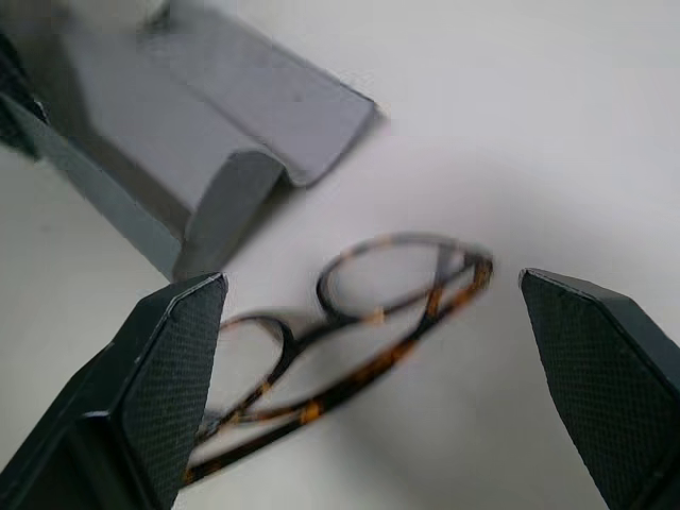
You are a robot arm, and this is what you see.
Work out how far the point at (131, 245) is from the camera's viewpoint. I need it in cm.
Approximately 17.6 centimeters
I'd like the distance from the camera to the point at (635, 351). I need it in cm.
Approximately 6.3 centimeters
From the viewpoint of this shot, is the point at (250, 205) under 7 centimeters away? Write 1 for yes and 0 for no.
0
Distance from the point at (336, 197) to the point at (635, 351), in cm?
Approximately 12.7 centimeters
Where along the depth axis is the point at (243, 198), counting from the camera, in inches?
Approximately 6.2 inches
